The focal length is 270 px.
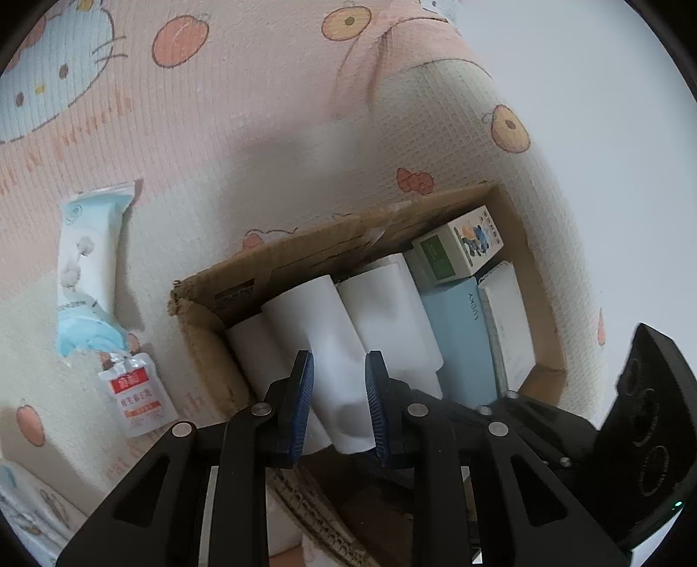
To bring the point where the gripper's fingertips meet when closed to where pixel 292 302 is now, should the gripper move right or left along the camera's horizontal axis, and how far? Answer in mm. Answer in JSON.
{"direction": "left", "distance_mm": 29}

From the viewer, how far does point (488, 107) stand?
21.5cm

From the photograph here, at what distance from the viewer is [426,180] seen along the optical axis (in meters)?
0.301

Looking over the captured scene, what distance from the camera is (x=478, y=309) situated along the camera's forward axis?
0.692 feet

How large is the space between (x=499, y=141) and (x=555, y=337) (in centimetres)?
23.1

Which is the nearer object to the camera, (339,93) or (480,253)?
(480,253)

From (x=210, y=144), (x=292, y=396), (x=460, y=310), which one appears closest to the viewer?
(x=292, y=396)

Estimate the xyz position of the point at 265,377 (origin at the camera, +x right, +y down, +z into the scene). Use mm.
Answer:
(-47, 52, 147)

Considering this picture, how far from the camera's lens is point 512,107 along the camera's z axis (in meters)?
0.210

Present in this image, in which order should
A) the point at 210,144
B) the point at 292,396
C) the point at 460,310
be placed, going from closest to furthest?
the point at 292,396 < the point at 460,310 < the point at 210,144

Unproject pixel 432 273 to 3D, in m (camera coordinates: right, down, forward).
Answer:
(0.076, -0.014, 0.224)

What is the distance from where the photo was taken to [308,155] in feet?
1.109

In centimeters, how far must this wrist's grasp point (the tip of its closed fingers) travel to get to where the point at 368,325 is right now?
4.3

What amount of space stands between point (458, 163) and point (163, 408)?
0.418 m

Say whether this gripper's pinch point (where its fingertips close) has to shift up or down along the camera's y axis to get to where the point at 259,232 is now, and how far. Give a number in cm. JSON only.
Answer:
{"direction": "up", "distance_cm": 10.2}

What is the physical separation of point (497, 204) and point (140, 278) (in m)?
0.391

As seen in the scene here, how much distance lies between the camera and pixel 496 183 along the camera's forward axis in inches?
9.25

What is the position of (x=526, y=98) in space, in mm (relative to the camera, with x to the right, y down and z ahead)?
(218, -230, 204)

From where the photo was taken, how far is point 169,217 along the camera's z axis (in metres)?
0.255

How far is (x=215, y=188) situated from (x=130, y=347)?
0.209m

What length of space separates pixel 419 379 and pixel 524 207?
0.694ft

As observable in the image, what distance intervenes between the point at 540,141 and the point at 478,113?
0.079 m

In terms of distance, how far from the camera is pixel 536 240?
0.230 m

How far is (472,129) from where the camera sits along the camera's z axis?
0.233 meters

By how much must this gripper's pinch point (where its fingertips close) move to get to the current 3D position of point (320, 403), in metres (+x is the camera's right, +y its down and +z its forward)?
(-0.013, 0.029, 0.009)

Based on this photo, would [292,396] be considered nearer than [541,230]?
Yes
